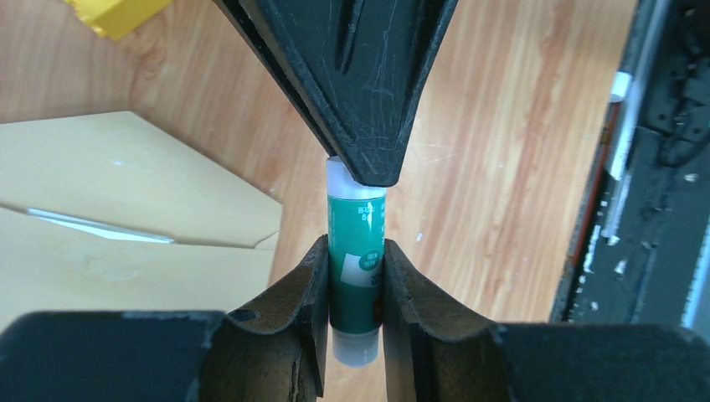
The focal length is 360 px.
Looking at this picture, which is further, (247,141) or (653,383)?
(247,141)

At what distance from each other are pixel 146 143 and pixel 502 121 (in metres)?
0.269

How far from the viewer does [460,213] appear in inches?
11.63

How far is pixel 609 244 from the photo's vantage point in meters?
0.324

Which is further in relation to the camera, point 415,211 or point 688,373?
point 415,211

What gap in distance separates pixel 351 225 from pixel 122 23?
22.8 cm

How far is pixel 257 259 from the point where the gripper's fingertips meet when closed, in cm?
13.9

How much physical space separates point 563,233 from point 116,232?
1.150 feet

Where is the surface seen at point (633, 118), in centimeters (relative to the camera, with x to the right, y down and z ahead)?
(24.4, -7.7, 32.2)

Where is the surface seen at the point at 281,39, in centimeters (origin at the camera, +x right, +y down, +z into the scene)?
(-1.8, -3.7, 8.1)

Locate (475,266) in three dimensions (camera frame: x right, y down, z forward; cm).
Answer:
(9.4, 5.2, 30.0)

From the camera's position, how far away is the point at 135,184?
9.71 inches

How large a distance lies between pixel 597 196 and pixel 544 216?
0.058 meters

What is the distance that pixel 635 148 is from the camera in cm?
32.5

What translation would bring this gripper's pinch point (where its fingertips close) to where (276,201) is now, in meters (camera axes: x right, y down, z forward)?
(-0.061, -0.020, 0.119)

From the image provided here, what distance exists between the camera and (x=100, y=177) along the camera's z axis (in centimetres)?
24.2

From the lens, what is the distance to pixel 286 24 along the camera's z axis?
8.0cm

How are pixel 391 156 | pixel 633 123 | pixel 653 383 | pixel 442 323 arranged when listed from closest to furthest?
pixel 653 383
pixel 442 323
pixel 391 156
pixel 633 123

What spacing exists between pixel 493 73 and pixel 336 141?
24.7cm

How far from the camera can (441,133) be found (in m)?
0.289

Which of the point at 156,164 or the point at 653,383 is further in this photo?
the point at 156,164

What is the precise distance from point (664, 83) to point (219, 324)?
41.9 cm

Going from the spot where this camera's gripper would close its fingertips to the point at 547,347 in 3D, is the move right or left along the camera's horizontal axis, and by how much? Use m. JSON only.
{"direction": "right", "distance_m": 0.018}

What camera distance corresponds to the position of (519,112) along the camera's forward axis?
0.986 feet

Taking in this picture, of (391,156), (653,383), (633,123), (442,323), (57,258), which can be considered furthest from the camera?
(633,123)

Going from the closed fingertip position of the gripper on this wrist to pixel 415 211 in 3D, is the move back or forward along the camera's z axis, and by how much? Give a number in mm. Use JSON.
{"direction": "forward", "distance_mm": 139}

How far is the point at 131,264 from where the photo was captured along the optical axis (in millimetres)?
249
